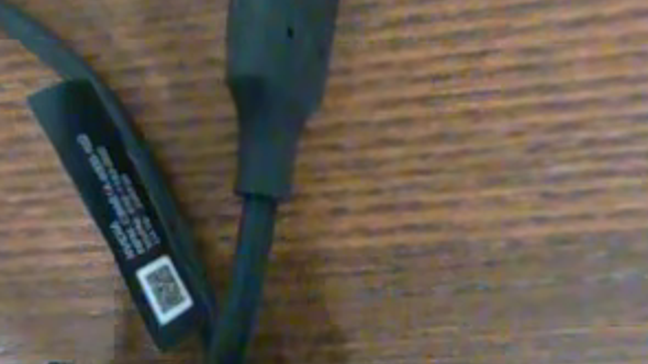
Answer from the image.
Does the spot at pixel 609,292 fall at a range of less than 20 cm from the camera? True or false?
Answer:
True
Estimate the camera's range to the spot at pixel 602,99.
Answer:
10.0 cm
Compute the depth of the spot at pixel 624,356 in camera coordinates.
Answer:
10.2 cm
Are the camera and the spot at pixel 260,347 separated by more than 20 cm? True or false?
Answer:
False
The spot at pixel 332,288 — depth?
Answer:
10.3 cm
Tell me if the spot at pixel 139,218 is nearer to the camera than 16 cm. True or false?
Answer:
True
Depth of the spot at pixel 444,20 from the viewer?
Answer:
10.0 cm
